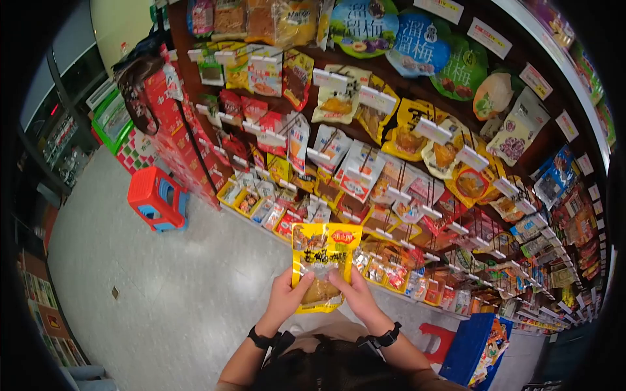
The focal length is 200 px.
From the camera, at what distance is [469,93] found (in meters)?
0.327

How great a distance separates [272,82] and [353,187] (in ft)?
1.863

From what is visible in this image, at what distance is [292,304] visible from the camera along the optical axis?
0.369 meters

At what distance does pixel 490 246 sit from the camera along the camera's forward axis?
0.766 m

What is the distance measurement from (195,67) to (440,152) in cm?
112.2

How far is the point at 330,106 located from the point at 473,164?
0.461m

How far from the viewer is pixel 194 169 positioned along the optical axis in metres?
1.129

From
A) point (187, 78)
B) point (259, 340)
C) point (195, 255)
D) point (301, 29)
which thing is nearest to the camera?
point (259, 340)

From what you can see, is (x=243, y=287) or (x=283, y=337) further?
(x=243, y=287)

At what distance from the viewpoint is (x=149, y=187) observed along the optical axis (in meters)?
1.086

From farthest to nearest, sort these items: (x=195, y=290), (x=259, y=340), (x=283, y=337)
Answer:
(x=195, y=290) → (x=283, y=337) → (x=259, y=340)

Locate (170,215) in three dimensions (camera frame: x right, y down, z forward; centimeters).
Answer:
(-120.9, 12.7, 133.9)

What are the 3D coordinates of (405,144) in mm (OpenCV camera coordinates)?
(292, -182, 600)

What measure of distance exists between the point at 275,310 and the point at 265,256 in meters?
1.276

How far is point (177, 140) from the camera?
2.826 ft

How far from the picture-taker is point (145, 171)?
1091mm

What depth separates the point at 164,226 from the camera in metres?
1.466

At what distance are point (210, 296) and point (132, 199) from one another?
1.014m

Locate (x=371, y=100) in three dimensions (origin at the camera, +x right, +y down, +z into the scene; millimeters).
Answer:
(120, -217, 390)

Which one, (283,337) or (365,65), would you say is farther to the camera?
(365,65)

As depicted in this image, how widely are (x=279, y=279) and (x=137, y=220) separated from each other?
2099 mm

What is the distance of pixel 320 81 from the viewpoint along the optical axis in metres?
0.406
